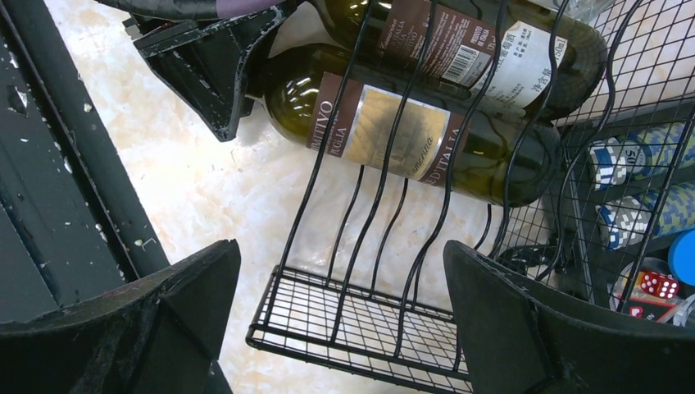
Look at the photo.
Which gripper side, right or left, should face the brown label at 461,44 for a sideways push, as the camera sees it?

right

If the gripper slid straight sideways into the brown label at 461,44, which side of the brown label at 461,44, as the camera sees it, would not take the hit, left or right?

right

